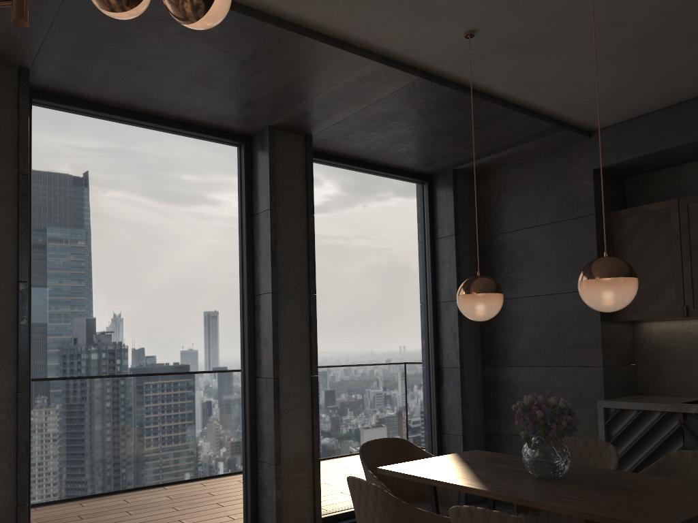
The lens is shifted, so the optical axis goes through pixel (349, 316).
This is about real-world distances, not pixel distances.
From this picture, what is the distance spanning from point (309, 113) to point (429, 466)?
2.48 metres

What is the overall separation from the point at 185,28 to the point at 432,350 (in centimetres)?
347

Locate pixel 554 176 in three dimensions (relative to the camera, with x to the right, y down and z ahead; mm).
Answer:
(1710, -1165, 5007)

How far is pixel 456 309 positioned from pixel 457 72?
2.27m

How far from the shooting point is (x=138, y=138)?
13.2ft

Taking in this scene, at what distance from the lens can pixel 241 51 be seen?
3.25 metres

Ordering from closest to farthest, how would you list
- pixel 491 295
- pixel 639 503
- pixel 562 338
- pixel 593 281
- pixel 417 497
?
pixel 639 503 < pixel 593 281 < pixel 491 295 < pixel 417 497 < pixel 562 338

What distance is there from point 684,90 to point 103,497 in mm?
4609

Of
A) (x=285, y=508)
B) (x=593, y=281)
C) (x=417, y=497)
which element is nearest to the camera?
(x=593, y=281)

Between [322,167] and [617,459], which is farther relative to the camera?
[322,167]

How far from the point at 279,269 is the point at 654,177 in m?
3.10

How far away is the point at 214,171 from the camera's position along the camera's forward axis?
4349 millimetres

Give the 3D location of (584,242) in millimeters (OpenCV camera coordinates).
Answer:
(1870, -593, 4781)

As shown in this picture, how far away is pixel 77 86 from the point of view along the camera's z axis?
3.61 m

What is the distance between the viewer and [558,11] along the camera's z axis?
3.03 m

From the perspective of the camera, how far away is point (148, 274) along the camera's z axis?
401cm

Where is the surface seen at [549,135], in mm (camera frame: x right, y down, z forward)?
(1559, -1405, 4675)

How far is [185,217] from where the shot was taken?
13.8ft

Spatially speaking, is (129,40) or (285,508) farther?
(285,508)

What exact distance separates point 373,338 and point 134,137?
7.99 ft

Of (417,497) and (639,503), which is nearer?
(639,503)

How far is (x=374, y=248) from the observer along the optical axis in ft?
17.2

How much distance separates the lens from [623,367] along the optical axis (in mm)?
4827
